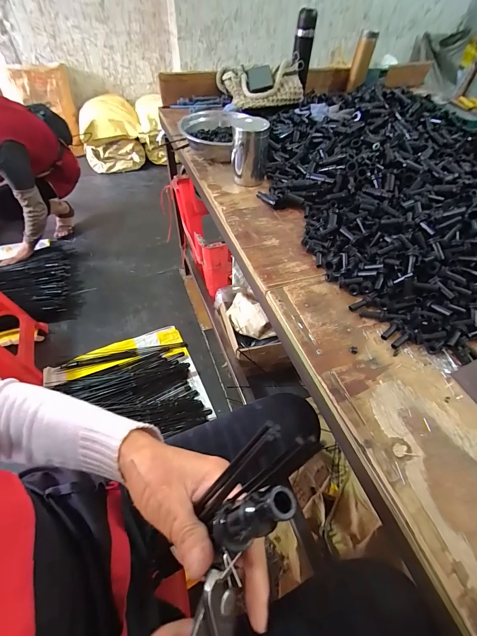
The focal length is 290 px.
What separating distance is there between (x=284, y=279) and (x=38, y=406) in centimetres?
38.0

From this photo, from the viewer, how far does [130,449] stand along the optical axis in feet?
0.799

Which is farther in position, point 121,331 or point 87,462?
point 121,331

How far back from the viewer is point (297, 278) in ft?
1.618

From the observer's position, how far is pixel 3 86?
1.805m

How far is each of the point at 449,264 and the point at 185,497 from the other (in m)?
0.476

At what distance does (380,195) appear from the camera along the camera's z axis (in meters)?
0.556

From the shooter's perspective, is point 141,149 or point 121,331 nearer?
point 121,331

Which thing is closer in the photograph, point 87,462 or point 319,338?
point 87,462

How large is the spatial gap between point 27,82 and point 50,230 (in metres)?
1.037

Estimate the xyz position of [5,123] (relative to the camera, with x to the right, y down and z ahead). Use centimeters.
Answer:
(-88.6, -74.1, 108.9)

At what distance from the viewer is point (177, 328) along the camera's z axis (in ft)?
4.269

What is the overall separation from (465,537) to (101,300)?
1.442 metres

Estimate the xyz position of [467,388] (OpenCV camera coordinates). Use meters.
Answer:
(0.300, 0.093, 0.375)

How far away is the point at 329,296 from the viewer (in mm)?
470

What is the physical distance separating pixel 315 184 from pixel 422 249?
10.61 inches

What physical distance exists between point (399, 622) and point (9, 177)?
1631mm

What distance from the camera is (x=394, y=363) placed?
39.6 centimetres

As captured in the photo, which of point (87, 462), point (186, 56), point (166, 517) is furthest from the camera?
point (186, 56)

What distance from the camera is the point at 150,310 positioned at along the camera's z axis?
130.9cm

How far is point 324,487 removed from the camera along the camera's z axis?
0.923 meters

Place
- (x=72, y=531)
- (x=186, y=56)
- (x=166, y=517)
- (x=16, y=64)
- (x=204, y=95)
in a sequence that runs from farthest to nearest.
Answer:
1. (x=186, y=56)
2. (x=16, y=64)
3. (x=204, y=95)
4. (x=72, y=531)
5. (x=166, y=517)

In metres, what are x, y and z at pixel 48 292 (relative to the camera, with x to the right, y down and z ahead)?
(-0.829, -0.113, 1.247)
